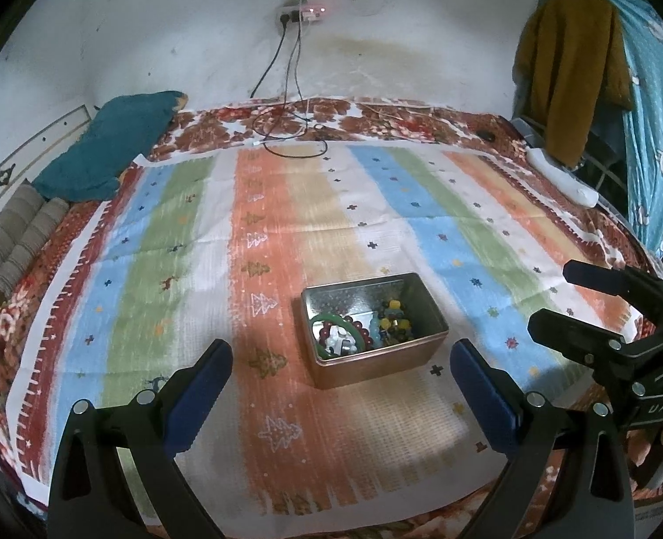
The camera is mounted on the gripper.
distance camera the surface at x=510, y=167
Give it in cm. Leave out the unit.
83.9
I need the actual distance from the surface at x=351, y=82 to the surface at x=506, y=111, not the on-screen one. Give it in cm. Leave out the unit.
87.6
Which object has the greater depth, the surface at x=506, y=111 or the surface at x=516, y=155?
surface at x=506, y=111
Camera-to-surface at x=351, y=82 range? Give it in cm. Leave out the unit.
91.5
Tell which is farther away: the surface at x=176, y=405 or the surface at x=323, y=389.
surface at x=323, y=389
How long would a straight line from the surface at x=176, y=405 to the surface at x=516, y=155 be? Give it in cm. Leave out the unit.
131.9
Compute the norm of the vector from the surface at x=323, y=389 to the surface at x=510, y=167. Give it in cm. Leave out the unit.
105.4
